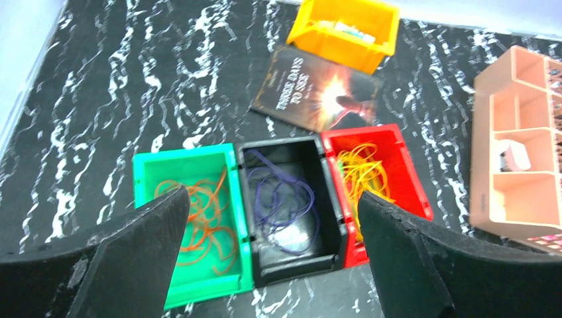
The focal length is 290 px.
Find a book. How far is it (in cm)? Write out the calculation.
Pixel: (317, 94)
Endpoints: (266, 75), (374, 116)
Size in the image = √((374 − 266)² + (116 − 75)²) = 116 px
True size ≈ 20.3 cm
Depth = focal length × true size / size in the image = 290 × 20.3 / 116 = 50.8 cm
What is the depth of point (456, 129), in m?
0.532
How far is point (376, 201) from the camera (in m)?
0.125
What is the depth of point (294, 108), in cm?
48.8
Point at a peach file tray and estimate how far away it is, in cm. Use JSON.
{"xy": [515, 203], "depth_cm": 46.1}
